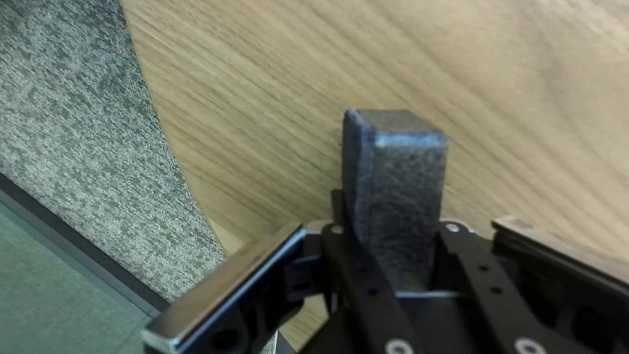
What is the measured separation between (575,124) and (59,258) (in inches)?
55.07

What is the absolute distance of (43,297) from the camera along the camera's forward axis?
1098 mm

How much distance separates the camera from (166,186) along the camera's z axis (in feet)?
3.594

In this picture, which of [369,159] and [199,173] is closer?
[369,159]

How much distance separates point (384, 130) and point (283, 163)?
0.324ft

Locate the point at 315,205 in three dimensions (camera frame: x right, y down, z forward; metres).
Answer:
(0.000, 0.015, 0.204)

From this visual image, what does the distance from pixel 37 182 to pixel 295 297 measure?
1391 millimetres

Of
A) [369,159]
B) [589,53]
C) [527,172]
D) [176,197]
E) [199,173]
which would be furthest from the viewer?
[176,197]

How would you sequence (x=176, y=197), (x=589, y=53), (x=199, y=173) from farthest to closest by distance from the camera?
(x=176, y=197) > (x=199, y=173) > (x=589, y=53)

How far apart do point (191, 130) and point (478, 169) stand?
0.509 feet

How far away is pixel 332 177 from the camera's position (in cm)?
19.5

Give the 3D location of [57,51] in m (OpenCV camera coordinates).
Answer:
(-0.722, -0.355, 1.010)

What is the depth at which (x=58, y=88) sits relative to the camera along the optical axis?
104.9 centimetres

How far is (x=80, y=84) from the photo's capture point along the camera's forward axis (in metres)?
1.030

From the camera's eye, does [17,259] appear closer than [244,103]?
No

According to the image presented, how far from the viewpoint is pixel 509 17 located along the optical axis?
0.155m

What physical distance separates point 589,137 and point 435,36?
0.085 m

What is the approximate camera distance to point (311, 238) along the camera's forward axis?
0.122m

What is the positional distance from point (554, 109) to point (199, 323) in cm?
17.1

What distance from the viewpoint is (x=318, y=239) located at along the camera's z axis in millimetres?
122

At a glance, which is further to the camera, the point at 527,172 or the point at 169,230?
the point at 169,230

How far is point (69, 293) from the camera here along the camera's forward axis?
112.7cm

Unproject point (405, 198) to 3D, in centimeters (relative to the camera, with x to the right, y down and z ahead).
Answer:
(2.8, 0.6, 11.2)
